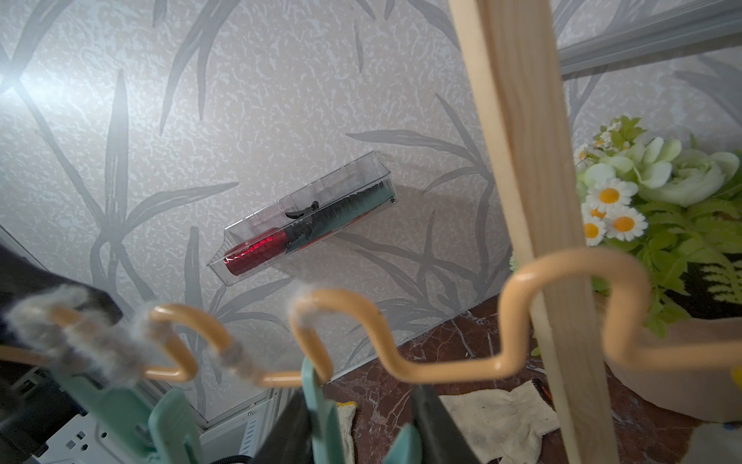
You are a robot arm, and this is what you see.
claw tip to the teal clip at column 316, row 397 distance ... 0.020 m
